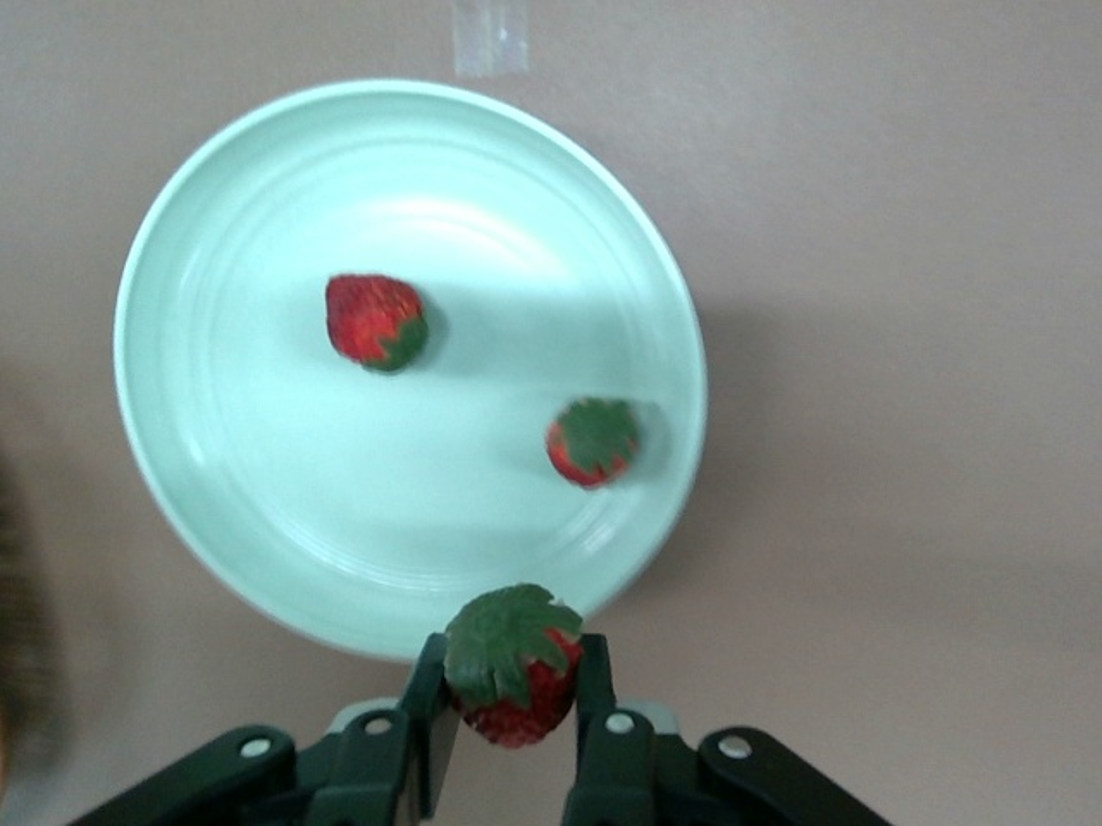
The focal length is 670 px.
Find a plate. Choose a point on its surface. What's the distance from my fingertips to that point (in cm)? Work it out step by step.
Where the fingertips would meet: pixel (514, 672), depth ≈ 16.4 cm
Plate: pixel (190, 499), depth ≈ 24.2 cm
Forward = object depth − fingertip depth = 24.2 − 16.4 = 7.8 cm
Right of the fingertips ≈ -12.3 cm
Down from the fingertips ≈ -3.3 cm
Total distance = √(forward² + right² + down²) = √(7.8² + (-12.3)² + (-3.3)²) = 14.9 cm
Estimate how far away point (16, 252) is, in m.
0.245
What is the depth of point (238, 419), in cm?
24.7
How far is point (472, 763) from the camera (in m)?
0.297
